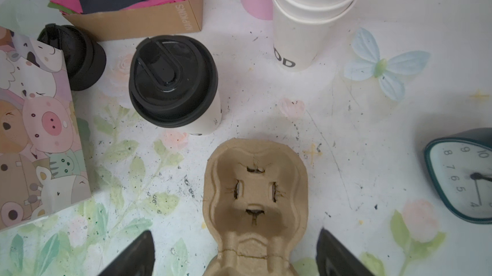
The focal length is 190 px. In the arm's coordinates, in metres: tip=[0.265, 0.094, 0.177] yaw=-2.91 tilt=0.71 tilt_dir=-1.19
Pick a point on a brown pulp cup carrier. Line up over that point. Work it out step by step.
Brown pulp cup carrier: pixel (254, 203)
Spot straight below the gripper: (251, 203)
Gap right in the picture ≈ 0.004 m
Gap up in the picture ≈ -0.001 m
Picture right, in the arm's axes = (cos(yaw), sin(yaw)) = (cos(-2.91), sin(-2.91)) = (-0.973, -0.230)
Picture up, in the arm's axes = (-sin(yaw), cos(yaw)) = (0.230, -0.973)
Move = gap right · picture right + gap up · picture up = 0.004 · (-0.973, -0.230) + (-0.001) · (0.230, -0.973) = (-0.004, 0.000) m
New position = tip + move = (0.265, 0.094) + (-0.004, 0.000) = (0.261, 0.094) m
Length of the move = √((-0.004)² + 0.000²) = 0.004 m
Lined up before moving (within 0.02 m)? 0.004 < 0.02, so yes
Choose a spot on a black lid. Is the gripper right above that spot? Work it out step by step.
Black lid: pixel (174, 71)
Spot straight below the gripper: (251, 203)
Gap right in the picture ≈ -0.063 m
Gap up in the picture ≈ 0.115 m
Picture right, in the arm's axes = (cos(yaw), sin(yaw)) = (cos(-2.91), sin(-2.91)) = (-0.973, -0.230)
Picture up, in the arm's axes = (-sin(yaw), cos(yaw)) = (0.230, -0.973)
Move = gap right · picture right + gap up · picture up = -0.063 · (-0.973, -0.230) + 0.115 · (0.230, -0.973) = (0.088, -0.097) m
New position = tip + move = (0.265, 0.094) + (0.088, -0.097) = (0.353, -0.003) m
Length of the move = √(0.088² + (-0.097)²) = 0.131 m
Lined up (within 0.02 m)? 0.131 ≥ 0.02, so no
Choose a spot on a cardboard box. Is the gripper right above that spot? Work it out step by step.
Cardboard box: pixel (174, 17)
Spot straight below the gripper: (251, 203)
Gap right in the picture ≈ -0.115 m
Gap up in the picture ≈ 0.253 m
Picture right, in the arm's axes = (cos(yaw), sin(yaw)) = (cos(-2.91), sin(-2.91)) = (-0.973, -0.230)
Picture up, in the arm's axes = (-sin(yaw), cos(yaw)) = (0.230, -0.973)
Move = gap right · picture right + gap up · picture up = -0.115 · (-0.973, -0.230) + 0.253 · (0.230, -0.973) = (0.170, -0.220) m
New position = tip + move = (0.265, 0.094) + (0.170, -0.220) = (0.435, -0.126) m
Length of the move = √(0.170² + (-0.220)²) = 0.278 m
Lined up (within 0.02 m)? 0.278 ≥ 0.02, so no
